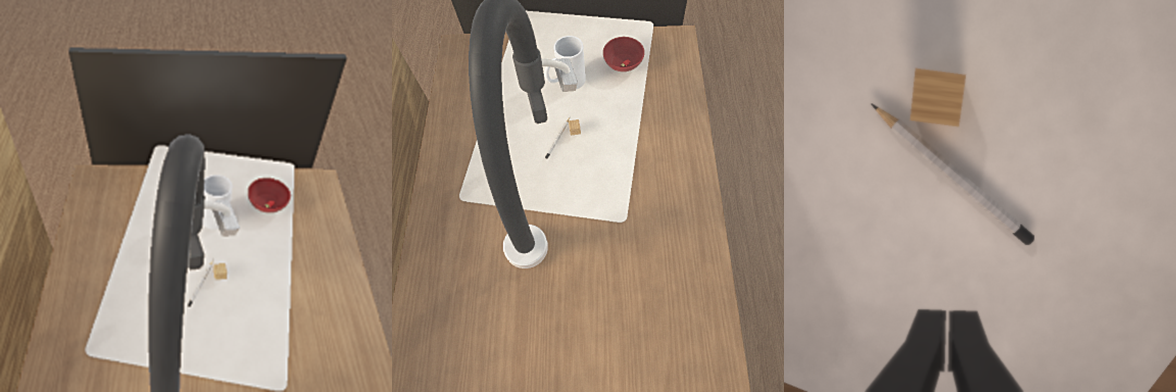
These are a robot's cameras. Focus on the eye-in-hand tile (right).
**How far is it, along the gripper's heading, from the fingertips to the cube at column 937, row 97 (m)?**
~0.071 m

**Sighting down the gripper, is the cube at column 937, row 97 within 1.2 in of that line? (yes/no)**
no

